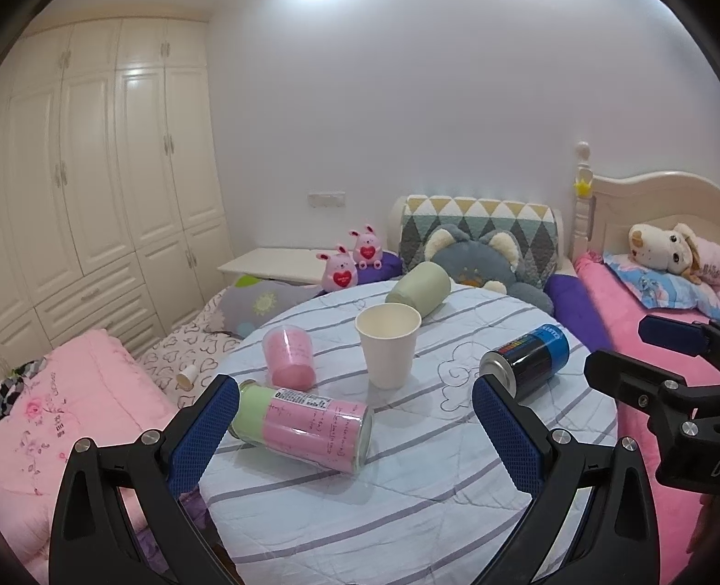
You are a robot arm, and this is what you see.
Q: Let me know the depth of the pink cup at column 289, row 358.
Options: 6.3 in | 3.2 in | 24.5 in | 12.4 in
A: 12.4 in
Q: Which is nearest the camera out of the pale green cup at column 419, row 288 and the round table at column 406, row 475?
Options: the pale green cup | the round table
A: the round table
Q: Report the depth value at the white paper cup at column 389, row 345.
Options: 5.3 in | 7.8 in | 3.7 in | 11.4 in
A: 11.4 in
Q: In this picture, how far from the camera is the spot at pixel column 135, row 234?
Options: 32.1 in | 52.3 in | 19.7 in | 85.3 in
A: 52.3 in
